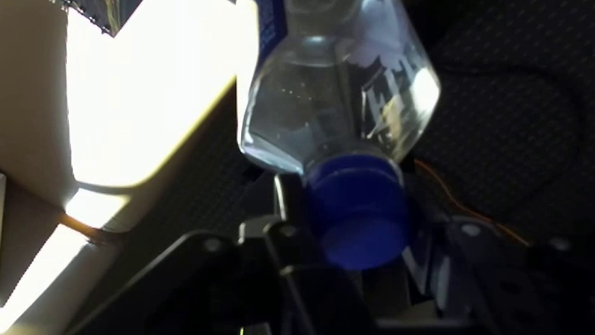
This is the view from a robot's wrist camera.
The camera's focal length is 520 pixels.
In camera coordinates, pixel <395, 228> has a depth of 6.0 inches.
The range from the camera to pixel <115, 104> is 24.5 inches.
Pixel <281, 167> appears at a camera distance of 7.5 inches.
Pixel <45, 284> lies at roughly 35.9 inches from the camera.
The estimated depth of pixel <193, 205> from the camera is 54.6 inches.
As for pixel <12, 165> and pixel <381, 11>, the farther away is pixel <12, 165>.
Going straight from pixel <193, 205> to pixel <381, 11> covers 49.0 inches.
